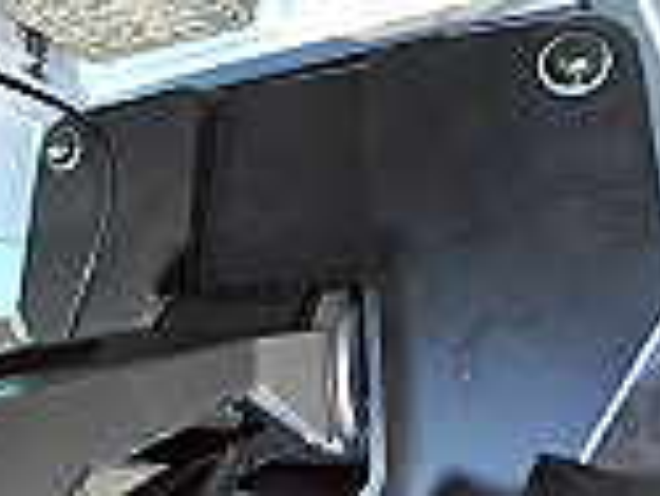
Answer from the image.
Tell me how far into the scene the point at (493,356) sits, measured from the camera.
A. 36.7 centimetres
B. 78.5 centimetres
A
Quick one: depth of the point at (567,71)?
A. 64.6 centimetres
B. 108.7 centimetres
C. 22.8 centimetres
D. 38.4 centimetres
D
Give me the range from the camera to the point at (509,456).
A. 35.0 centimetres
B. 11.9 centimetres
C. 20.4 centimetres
A
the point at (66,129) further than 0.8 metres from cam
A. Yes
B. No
B
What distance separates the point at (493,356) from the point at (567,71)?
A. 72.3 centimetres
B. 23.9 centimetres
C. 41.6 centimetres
B
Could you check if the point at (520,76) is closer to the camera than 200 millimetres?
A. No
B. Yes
A
